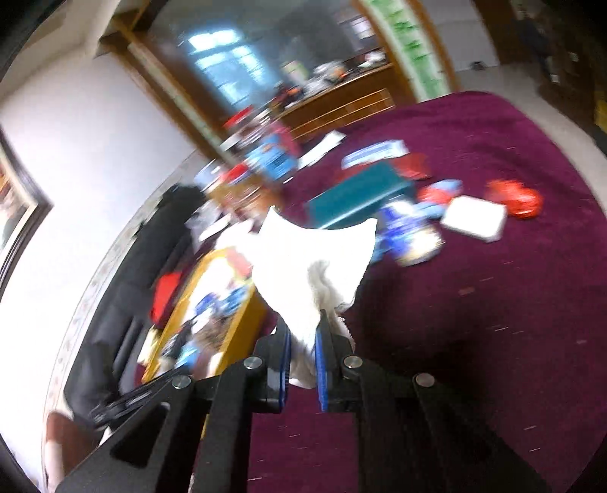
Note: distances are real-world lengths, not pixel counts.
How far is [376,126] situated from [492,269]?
50.6 centimetres

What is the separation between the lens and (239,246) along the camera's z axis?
0.384 metres

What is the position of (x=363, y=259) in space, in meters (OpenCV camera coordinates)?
(0.039, 0.003, 0.146)

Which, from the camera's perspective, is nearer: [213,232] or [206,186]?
[206,186]

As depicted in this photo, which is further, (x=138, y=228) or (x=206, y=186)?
(x=138, y=228)

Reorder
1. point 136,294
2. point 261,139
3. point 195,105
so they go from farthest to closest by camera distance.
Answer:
1. point 195,105
2. point 136,294
3. point 261,139

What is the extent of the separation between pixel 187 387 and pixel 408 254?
0.237 m

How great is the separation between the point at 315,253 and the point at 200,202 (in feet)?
5.197

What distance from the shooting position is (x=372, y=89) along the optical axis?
0.901 m

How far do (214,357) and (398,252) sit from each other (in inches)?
10.21

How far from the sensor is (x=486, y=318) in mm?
160

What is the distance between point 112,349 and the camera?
87.1 cm

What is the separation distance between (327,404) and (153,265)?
1.458 metres

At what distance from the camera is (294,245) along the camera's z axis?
0.160 metres

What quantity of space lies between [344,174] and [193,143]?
1578 millimetres

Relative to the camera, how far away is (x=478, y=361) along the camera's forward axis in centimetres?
14.2

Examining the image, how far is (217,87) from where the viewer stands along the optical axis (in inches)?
52.77

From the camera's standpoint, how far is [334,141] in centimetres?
57.4

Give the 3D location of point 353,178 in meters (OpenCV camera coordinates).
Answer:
(0.075, -0.113, 0.326)

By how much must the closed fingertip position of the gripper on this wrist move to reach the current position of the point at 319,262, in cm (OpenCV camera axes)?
(0.9, -3.1, 1.9)

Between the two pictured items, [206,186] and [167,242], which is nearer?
[206,186]

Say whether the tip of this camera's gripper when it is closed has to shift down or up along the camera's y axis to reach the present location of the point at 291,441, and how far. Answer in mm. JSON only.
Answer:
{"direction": "down", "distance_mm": 156}

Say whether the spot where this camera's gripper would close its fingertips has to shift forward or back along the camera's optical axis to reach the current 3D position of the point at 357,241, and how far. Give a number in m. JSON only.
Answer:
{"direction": "forward", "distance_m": 0.023}

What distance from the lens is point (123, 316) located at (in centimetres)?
97.9

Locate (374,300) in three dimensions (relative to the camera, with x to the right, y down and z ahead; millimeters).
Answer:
(79, 51, 247)

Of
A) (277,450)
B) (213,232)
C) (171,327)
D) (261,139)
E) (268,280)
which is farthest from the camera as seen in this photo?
(213,232)

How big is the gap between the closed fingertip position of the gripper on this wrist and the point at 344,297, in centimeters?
2.8
